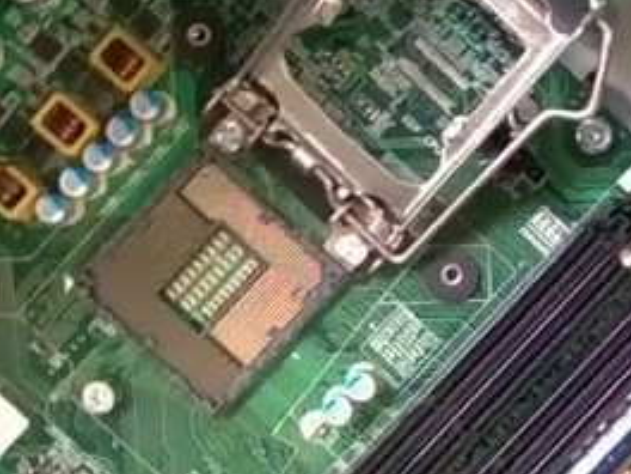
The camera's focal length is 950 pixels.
Query: What's the z-distance of the spot at (553, 5) from the camera?
Result: 18.0 cm
Query: What's the z-distance of the spot at (94, 290) from the camera?
Result: 21.2 cm
Query: What's the z-distance of the spot at (261, 264) from the camera?
Result: 20.9 cm
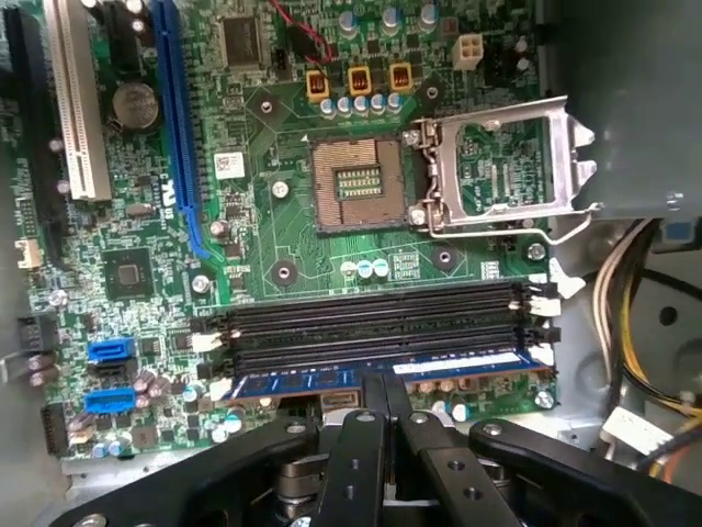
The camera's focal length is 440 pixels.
Query: What's the z-distance of the spot at (412, 382) from the camera?
Result: 18.1 cm
Query: What's the z-distance of the spot at (33, 126) from the camera?
Result: 18.6 cm
Query: What's the z-distance of the spot at (226, 87) from the camera?
Result: 19.2 cm
